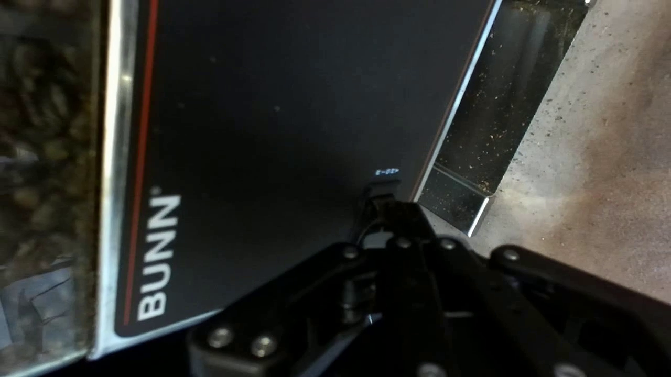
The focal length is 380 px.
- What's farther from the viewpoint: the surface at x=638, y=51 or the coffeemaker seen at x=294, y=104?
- The surface at x=638, y=51
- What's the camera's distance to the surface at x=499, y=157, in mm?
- 293 millimeters
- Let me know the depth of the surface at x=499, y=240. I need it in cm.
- 30.1 centimeters
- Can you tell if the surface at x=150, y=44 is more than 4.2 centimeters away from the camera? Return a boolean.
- True
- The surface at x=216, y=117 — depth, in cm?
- 10.6 centimeters
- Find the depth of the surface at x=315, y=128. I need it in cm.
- 13.3 centimeters
